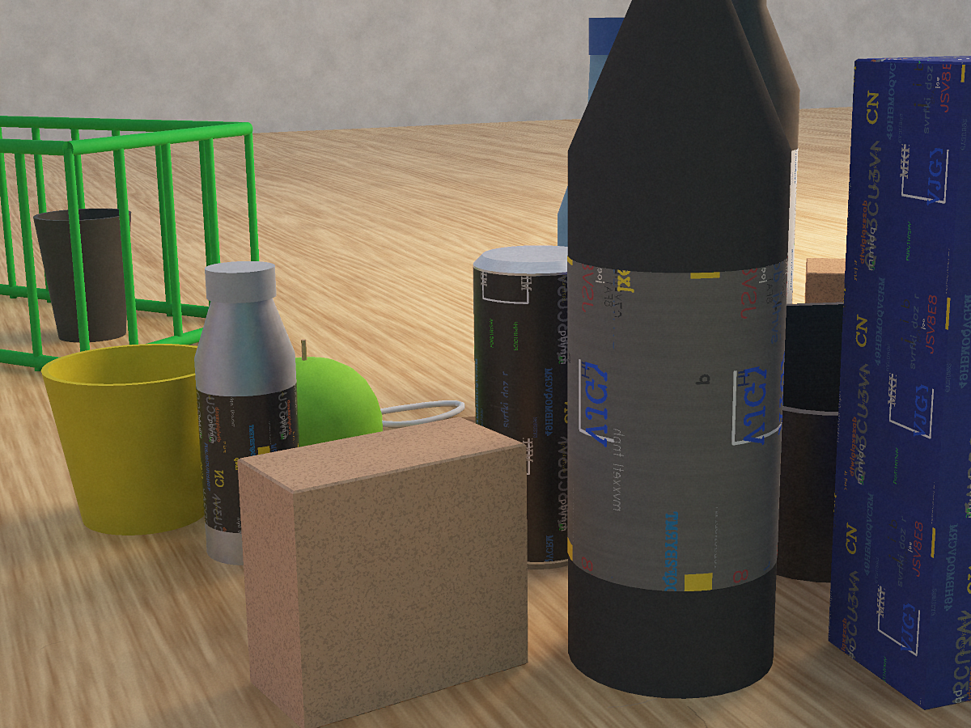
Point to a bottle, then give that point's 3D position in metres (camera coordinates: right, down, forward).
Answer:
(240, 392), at (-0.104, 0.012, 0.598)

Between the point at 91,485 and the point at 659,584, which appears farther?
the point at 91,485

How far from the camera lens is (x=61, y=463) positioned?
2.510 ft

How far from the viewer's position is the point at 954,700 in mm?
481

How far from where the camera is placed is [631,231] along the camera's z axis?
45.6 cm

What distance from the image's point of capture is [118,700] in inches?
19.46

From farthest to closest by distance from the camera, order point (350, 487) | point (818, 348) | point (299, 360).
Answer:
point (818, 348) → point (299, 360) → point (350, 487)

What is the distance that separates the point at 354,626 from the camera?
472 mm

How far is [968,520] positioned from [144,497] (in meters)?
0.366

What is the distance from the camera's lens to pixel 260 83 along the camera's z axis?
3.102 metres

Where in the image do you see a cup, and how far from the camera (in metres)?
(95, 272), 1.045 metres

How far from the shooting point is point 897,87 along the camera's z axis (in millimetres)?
460

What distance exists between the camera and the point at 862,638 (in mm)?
509

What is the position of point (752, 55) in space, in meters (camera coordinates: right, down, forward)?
(0.088, -0.102, 0.467)

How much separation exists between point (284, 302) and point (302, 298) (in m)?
0.019

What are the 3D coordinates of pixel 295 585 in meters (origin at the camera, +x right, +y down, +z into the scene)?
(-0.062, 0.072, 0.458)

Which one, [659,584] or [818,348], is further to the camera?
[818,348]

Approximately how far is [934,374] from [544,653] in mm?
176

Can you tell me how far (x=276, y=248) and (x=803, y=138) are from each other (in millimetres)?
1551
